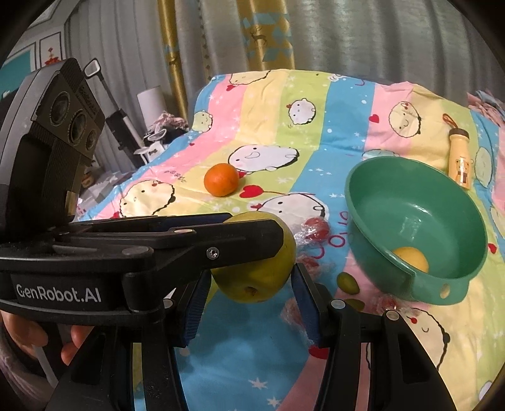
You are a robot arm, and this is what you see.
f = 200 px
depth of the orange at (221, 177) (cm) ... 32.7
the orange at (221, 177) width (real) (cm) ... 6.3
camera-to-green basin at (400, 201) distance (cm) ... 24.3
